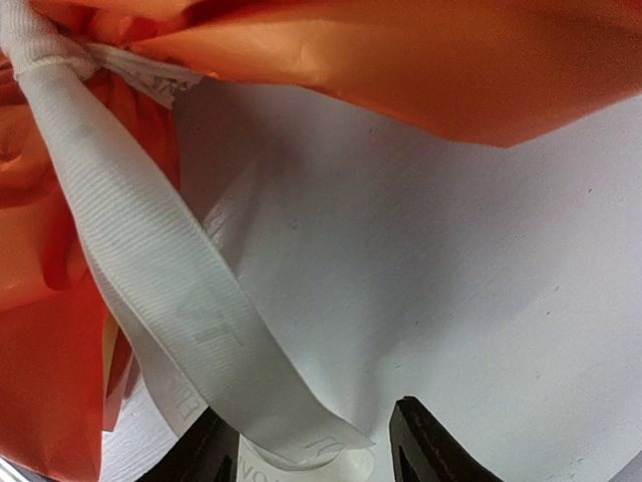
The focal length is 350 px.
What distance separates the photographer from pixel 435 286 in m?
0.13

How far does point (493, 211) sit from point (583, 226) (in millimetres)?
56

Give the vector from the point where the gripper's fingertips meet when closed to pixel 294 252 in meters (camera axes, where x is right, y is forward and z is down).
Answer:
(-0.009, 0.025, -0.047)

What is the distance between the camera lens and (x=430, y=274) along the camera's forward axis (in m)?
0.13

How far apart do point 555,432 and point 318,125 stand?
0.808 ft

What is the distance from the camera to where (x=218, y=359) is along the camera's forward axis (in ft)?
0.21

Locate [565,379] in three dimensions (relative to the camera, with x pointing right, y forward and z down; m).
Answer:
(0.149, 0.157, 0.081)

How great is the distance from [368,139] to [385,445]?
0.15 metres

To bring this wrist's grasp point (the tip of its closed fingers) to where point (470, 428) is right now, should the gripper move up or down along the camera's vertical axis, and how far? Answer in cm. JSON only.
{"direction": "down", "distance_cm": 5.1}

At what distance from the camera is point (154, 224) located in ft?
0.17

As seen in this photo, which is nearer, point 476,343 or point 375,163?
point 375,163

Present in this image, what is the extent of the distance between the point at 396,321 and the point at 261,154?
8.1 centimetres

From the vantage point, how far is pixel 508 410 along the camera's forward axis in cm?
15.7

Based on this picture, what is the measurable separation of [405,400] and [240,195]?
0.270ft

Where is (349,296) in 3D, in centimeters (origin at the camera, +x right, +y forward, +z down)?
(1.3, 12.6, 2.0)

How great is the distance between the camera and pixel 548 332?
14.3 cm

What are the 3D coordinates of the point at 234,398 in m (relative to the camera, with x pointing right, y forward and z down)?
(-0.017, 0.069, 0.034)

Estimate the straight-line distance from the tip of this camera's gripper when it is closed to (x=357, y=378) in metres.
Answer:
0.05

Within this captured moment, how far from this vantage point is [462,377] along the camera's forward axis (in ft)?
0.47

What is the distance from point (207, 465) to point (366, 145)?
105 mm

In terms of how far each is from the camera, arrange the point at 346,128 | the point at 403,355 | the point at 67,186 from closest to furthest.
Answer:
the point at 67,186, the point at 346,128, the point at 403,355

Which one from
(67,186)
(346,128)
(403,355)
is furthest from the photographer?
(403,355)

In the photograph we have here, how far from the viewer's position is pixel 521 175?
117 millimetres

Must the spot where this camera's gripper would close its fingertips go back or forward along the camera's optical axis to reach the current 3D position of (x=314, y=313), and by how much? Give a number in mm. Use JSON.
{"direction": "forward", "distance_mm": 33}

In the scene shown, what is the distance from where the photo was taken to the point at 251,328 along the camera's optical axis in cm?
6.3

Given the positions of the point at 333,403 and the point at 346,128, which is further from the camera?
the point at 333,403
